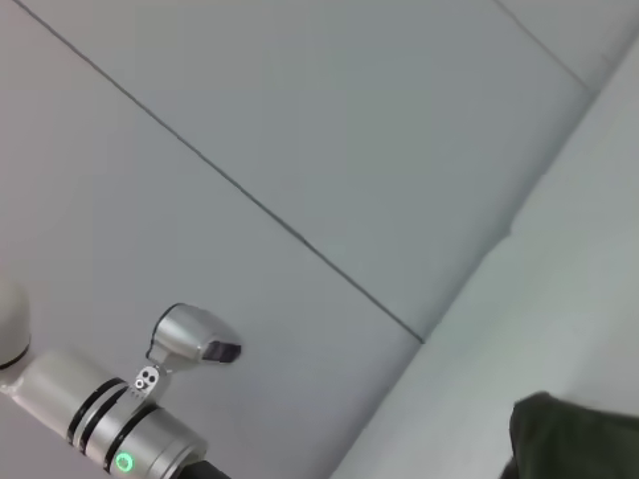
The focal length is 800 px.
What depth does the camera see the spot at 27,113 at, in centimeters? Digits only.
85.2
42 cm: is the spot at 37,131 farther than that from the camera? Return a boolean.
true
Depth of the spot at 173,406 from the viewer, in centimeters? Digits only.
87.0
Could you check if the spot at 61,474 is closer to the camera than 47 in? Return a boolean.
true
